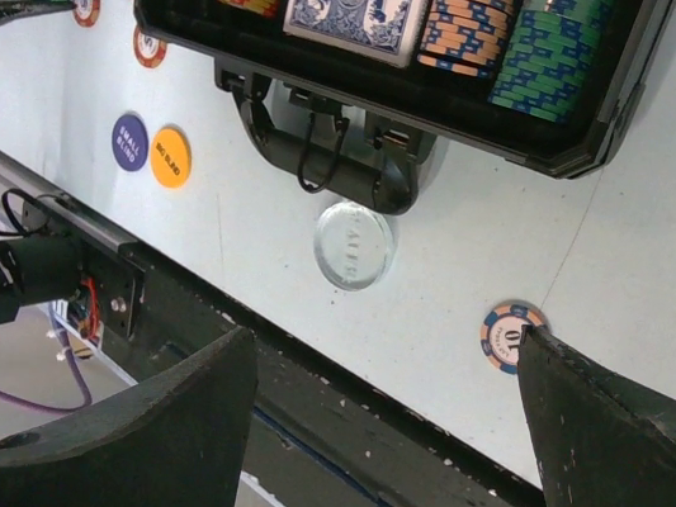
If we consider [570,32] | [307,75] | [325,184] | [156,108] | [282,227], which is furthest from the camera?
[156,108]

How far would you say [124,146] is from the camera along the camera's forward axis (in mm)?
494

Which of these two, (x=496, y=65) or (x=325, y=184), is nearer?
(x=496, y=65)

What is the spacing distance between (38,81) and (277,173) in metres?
0.329

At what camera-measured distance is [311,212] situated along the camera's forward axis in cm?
37.7

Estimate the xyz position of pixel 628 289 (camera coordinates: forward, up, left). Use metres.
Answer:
(0.257, -0.018, -0.144)

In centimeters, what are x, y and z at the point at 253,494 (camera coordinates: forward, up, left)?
(44.7, -19.8, 6.9)

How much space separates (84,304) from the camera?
0.556 m

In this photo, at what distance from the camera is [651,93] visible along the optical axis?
0.242m

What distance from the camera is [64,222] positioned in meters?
0.553

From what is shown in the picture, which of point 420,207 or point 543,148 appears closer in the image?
point 543,148

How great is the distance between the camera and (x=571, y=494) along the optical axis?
0.324ft

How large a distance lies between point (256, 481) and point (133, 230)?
24.4 centimetres

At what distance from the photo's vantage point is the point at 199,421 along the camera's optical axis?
103 mm

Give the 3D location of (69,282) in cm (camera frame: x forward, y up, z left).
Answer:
(52.9, -2.7, 24.8)

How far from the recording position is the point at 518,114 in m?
0.242

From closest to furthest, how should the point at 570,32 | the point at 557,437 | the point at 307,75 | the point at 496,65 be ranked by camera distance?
the point at 557,437
the point at 570,32
the point at 496,65
the point at 307,75

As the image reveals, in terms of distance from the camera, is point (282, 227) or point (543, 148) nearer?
point (543, 148)

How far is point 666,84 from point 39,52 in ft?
1.826

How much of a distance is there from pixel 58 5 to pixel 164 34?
0.236 feet

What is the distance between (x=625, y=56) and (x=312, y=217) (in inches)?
8.71

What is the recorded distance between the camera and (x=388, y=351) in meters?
0.351

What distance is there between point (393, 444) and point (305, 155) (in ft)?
0.642
